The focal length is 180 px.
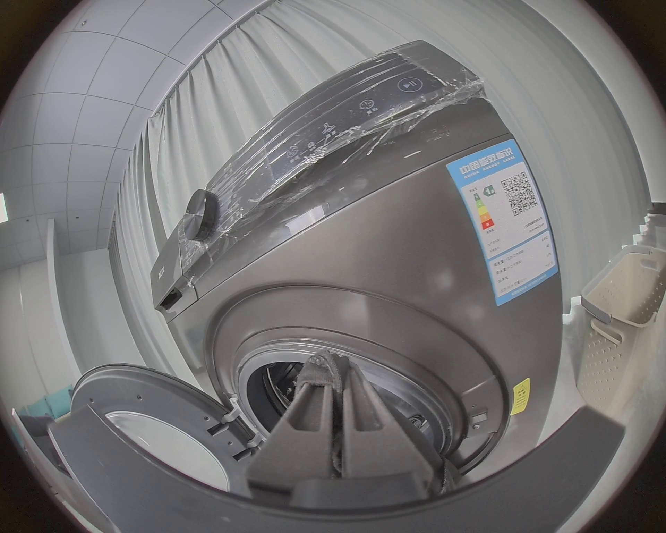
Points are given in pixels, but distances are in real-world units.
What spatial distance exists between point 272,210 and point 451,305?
16.1cm

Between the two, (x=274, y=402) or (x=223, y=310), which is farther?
(x=274, y=402)

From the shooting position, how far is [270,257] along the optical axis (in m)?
0.16

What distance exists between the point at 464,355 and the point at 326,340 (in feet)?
0.42

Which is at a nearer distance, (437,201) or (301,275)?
(437,201)

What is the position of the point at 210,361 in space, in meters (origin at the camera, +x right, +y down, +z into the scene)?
(-0.213, 0.167, 0.253)

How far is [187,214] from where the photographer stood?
177 millimetres

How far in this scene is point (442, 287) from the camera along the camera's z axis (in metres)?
0.12

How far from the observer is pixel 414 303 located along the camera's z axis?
128 mm

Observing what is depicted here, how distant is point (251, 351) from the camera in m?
0.20

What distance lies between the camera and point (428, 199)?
11.0 cm

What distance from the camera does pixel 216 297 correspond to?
0.20m

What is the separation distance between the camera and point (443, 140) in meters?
0.10

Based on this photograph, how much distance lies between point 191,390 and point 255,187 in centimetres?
35.8

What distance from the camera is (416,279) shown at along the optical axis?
0.404 feet

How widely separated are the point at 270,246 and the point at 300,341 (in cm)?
10.2

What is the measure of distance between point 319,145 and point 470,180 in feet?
0.36

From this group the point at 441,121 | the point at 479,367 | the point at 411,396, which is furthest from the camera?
the point at 411,396

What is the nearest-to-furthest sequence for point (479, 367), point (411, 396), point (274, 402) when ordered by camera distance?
1. point (479, 367)
2. point (411, 396)
3. point (274, 402)

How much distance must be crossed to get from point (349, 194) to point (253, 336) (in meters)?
0.19

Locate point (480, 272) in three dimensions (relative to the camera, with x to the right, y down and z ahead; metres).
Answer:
(0.105, 0.005, 0.106)

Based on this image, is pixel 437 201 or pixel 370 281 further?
pixel 370 281

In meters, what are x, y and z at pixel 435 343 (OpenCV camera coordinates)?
(0.085, 0.065, 0.130)
